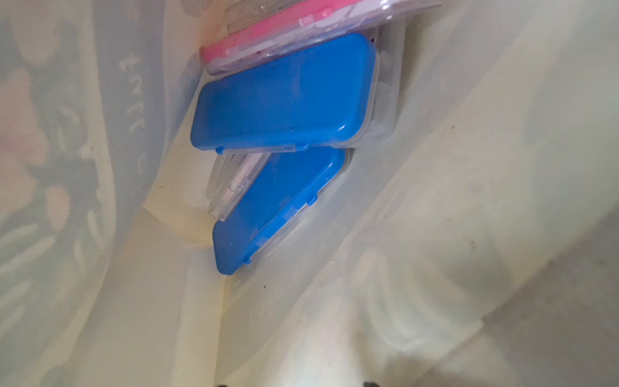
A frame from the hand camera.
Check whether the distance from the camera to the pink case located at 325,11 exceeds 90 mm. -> Yes.
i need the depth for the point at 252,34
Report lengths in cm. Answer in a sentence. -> The point at 252,34 has a depth from the camera of 19.1 cm.
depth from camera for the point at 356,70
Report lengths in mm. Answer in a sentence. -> The depth of the point at 356,70 is 150 mm.
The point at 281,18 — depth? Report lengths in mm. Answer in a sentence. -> The distance between the lens and the point at 281,18 is 170 mm.
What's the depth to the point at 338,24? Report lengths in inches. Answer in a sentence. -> In camera coordinates, the point at 338,24 has a depth of 6.1 in.
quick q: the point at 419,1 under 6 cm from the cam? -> No.
